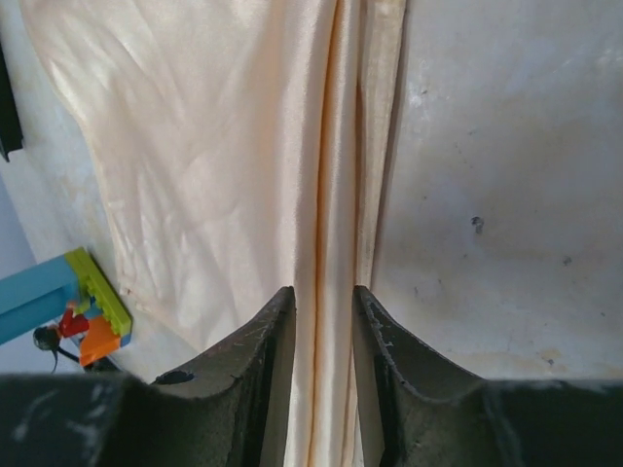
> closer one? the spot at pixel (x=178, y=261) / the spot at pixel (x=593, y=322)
spot at pixel (x=593, y=322)
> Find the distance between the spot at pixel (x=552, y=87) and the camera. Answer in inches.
3.8
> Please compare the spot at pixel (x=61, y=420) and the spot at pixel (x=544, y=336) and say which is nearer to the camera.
spot at pixel (x=61, y=420)
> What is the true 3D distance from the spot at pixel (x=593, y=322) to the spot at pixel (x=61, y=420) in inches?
4.8
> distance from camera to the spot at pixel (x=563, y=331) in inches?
4.5
